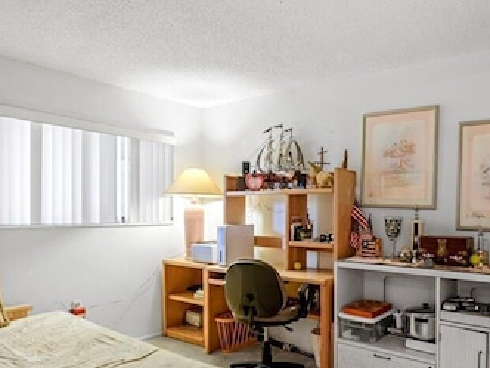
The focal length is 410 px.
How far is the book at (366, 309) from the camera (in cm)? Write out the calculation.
Opposite edges: (343, 305), (388, 311)
Physical span ≈ 33.0 cm
Span in the image = √((388 − 343)² + (311 − 305)²) = 45 px
Depth = focal length × physical span ÷ span in the image = 410 × 33.0 ÷ 45 = 300.7 cm
